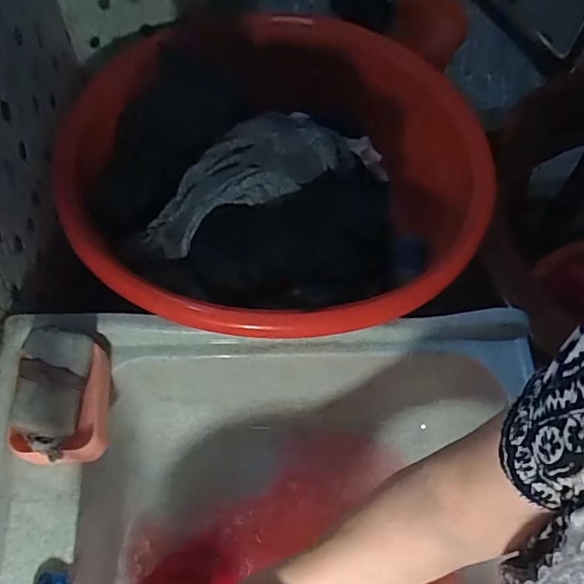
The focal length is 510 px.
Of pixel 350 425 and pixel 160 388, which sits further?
pixel 350 425

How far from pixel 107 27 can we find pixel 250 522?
0.749 metres

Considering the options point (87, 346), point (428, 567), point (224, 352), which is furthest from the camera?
point (224, 352)

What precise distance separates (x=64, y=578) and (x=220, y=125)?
0.559m

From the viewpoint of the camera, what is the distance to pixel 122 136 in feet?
2.621

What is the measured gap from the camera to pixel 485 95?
1.001 m

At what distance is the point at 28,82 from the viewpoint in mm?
701

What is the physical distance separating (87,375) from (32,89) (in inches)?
16.16

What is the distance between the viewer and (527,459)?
27.2 cm

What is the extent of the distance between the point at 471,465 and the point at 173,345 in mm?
344

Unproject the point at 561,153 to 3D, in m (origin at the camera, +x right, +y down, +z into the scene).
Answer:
(0.424, -0.201, 0.888)

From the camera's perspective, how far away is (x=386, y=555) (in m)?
0.352

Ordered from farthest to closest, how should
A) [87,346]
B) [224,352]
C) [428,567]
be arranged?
1. [224,352]
2. [87,346]
3. [428,567]

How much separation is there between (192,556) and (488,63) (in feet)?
2.957

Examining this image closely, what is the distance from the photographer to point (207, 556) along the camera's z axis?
56.5cm

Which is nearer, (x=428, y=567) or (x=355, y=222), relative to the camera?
(x=428, y=567)

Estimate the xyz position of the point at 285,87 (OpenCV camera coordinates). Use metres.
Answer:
(-0.012, -0.274, 0.812)

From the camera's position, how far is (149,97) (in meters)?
0.713

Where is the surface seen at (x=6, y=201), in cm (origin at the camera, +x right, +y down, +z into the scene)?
(-31.5, -9.1, 58.8)

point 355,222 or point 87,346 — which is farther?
point 355,222

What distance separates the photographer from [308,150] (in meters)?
0.607

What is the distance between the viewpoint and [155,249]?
0.622 meters

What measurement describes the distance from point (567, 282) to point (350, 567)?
2.318 ft
